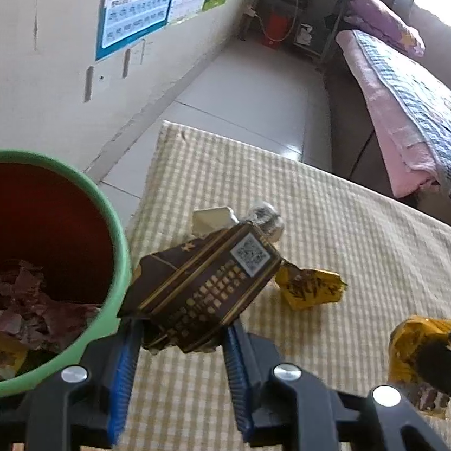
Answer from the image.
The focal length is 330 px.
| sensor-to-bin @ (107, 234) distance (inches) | 11.4 |
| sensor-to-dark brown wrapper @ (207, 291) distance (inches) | 4.1 |
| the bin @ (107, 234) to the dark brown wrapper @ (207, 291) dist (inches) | 7.8 |
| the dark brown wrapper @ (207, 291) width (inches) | 1.4 |
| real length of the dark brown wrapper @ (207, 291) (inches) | 2.3 |
